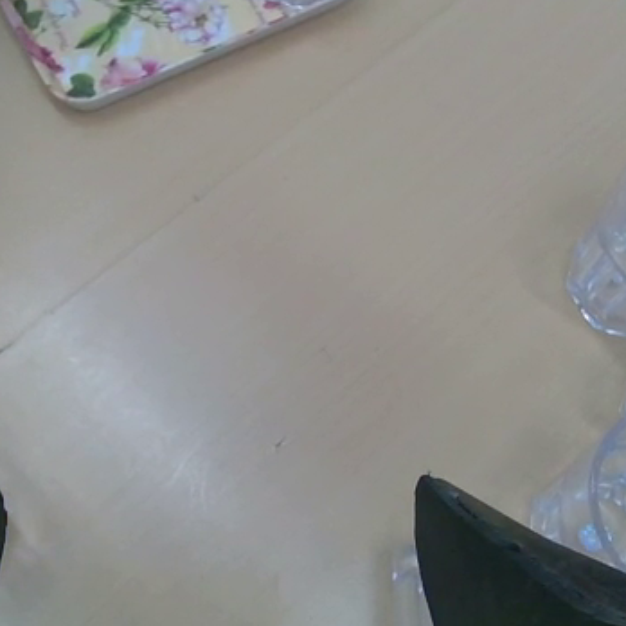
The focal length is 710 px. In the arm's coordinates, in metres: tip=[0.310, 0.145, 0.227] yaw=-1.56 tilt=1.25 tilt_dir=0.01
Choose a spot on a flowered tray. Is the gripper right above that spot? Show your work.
Flowered tray: at (103, 33)
Spot straight below the gripper: (226, 604)
Offset right in the picture ~ -0.073 m
Offset up in the picture ~ 0.345 m
Picture right, in the arm's axes = (cos(yaw), sin(yaw)) = (cos(-1.56), sin(-1.56)) = (0.011, -1.000)
Picture up, in the arm's axes = (-sin(yaw), cos(yaw)) = (1.000, 0.011)
Move = offset right * picture right + offset up * picture up = -0.073 * (0.011, -1.000) + 0.345 * (1.000, 0.011) = (0.344, 0.077) m
Goal = tip + move = (0.310, 0.145) + (0.344, 0.077) = (0.654, 0.222) m
Length of the move = sqrt(0.344**2 + 0.077**2) = 0.353 m
Lined up (within 0.02 m)? 0.353 >= 0.02, so no
